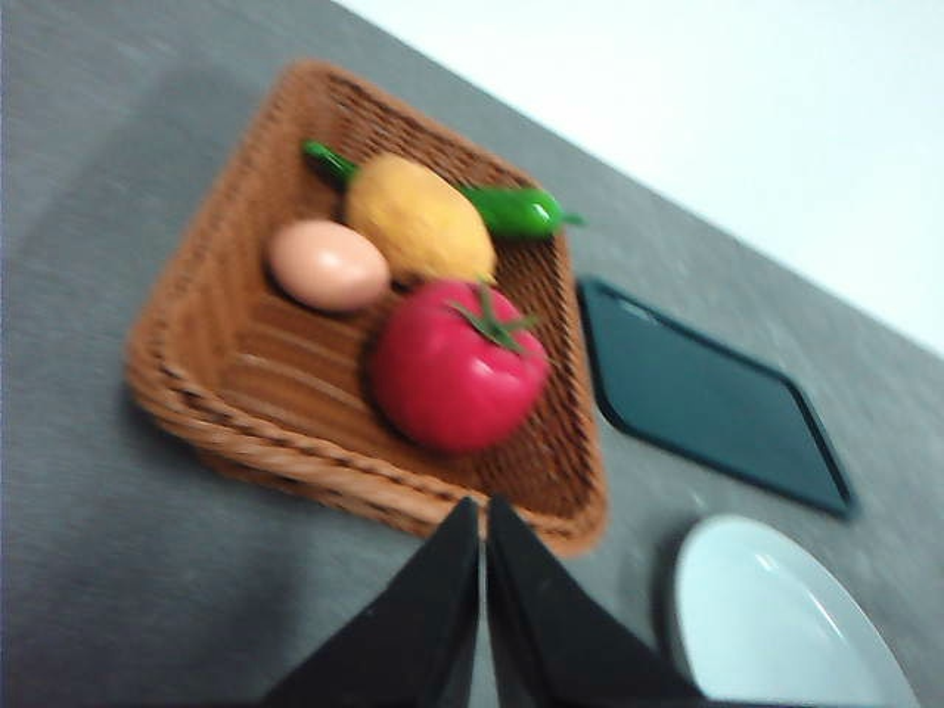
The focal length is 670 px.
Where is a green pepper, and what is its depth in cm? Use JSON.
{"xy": [515, 210], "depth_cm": 41.6}
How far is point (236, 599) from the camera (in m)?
0.243
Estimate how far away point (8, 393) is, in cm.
24.4
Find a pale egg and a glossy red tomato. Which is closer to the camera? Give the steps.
Pale egg: at (328, 263), depth ~ 31.9 cm
Glossy red tomato: at (456, 369), depth ~ 27.6 cm
Compare the depths: 27.6 < 31.9
Closer: glossy red tomato
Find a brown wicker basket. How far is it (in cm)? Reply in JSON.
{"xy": [207, 325], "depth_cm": 26.3}
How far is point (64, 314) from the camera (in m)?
0.276
